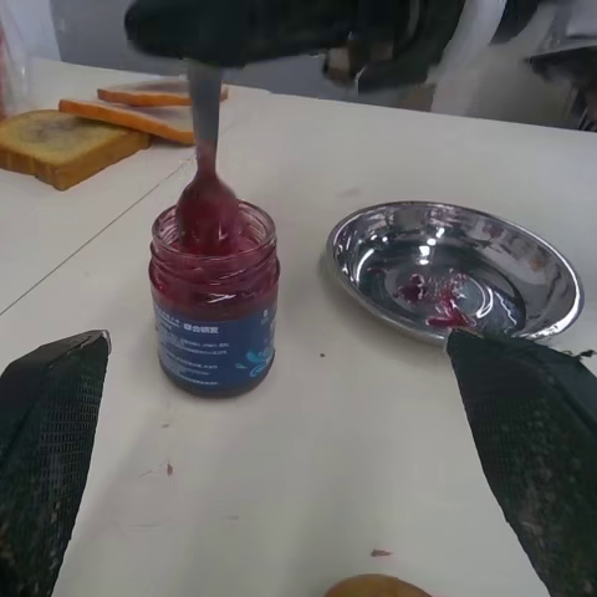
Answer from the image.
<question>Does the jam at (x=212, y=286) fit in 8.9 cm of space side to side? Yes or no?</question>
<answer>Yes.</answer>
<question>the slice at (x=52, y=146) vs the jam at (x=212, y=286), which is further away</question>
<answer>I'd go with the slice.</answer>
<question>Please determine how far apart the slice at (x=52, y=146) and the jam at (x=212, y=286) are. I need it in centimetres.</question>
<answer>Around 32 cm, point to point.</answer>
